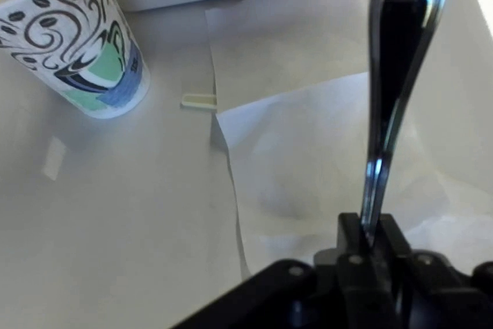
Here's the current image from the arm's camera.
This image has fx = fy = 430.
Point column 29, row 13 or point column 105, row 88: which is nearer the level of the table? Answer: Point column 105, row 88.
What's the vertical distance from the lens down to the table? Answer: 24.4 cm.
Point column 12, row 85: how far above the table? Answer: 0.0 cm.
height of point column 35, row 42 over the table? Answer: 8.5 cm.
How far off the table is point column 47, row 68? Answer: 6.4 cm.
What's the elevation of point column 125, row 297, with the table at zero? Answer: 0.0 cm.
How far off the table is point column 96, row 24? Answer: 7.3 cm.
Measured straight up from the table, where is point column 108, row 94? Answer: 2.5 cm.
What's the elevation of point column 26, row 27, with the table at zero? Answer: 9.5 cm.
